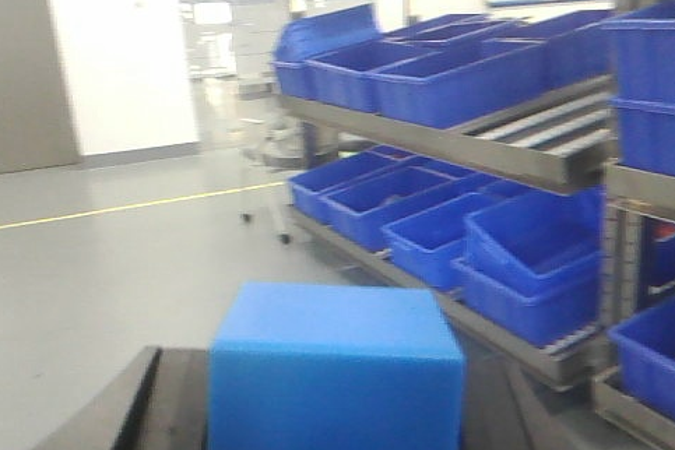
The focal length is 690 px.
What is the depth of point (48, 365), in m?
2.336
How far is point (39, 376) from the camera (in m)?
2.277
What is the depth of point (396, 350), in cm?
8.9
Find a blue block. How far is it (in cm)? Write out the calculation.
Pixel: (337, 382)
Endpoints: (210, 426), (457, 437)
Span in the image = sqrt((457 - 210)^2 + (437 - 426)^2) = 247 px
Actual span ≈ 3.3 cm
Depth = focal length * actual span / span in the image = 690 * 3.3 / 247 = 9.2 cm
